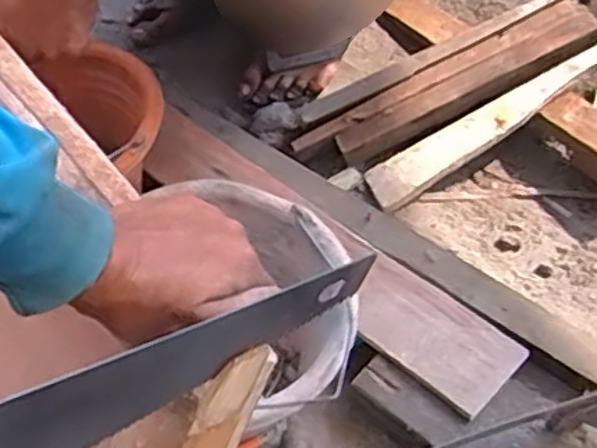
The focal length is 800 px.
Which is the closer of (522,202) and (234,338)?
(234,338)

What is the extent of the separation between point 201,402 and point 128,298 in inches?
2.58

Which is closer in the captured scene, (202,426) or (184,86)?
(202,426)

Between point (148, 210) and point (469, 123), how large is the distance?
0.626 m

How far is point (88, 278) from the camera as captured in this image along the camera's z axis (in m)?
0.373

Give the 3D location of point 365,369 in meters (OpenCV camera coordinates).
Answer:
(0.066, 0.143, 0.790)

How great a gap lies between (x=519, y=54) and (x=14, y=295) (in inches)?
30.24

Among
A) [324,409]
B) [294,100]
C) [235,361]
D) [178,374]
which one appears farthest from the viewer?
[294,100]

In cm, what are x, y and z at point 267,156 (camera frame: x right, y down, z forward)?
(-3.8, -8.3, 97.8)

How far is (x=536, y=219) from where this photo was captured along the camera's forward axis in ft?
3.142

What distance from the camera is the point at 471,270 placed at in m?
0.876

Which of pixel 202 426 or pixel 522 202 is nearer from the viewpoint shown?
pixel 202 426

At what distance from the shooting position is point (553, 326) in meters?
0.823

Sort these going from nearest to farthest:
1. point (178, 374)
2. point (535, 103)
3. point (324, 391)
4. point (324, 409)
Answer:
point (178, 374) → point (324, 391) → point (324, 409) → point (535, 103)

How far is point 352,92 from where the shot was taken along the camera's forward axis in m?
0.998

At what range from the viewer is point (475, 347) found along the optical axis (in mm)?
779

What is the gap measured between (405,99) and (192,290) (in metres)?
0.649

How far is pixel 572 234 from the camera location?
3.086ft

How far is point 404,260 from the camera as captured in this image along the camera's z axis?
2.870 ft

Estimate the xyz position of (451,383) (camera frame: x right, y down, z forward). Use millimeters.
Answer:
(145, 151, 761)

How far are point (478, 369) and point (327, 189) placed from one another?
0.292 m

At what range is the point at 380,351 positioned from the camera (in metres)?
0.797

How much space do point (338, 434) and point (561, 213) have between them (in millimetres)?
389
